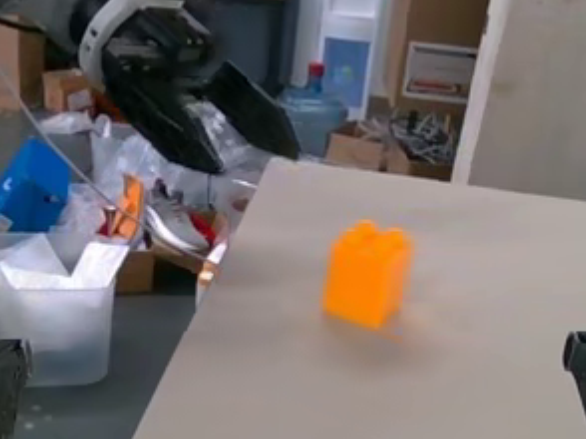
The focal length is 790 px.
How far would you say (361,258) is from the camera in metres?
0.384

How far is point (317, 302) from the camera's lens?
41.2cm

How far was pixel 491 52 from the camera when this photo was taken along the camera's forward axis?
1.210 metres

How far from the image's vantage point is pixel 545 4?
1124 mm

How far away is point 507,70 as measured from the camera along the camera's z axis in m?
1.168

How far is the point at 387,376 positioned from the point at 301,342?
4.5cm

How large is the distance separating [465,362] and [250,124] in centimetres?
19.0

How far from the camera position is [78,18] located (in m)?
0.435

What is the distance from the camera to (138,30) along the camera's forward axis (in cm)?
41.4

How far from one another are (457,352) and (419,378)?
3.5 centimetres

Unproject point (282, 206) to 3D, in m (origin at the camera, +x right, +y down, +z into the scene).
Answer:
(-0.008, -0.008, 0.540)

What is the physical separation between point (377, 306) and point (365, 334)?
15mm

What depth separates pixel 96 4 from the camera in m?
0.431

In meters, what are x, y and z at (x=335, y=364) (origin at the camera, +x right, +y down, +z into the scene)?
(0.019, 0.066, 0.356)

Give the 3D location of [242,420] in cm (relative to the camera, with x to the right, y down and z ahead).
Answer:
(-2.1, 8.0, 30.8)

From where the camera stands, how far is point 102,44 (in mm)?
417
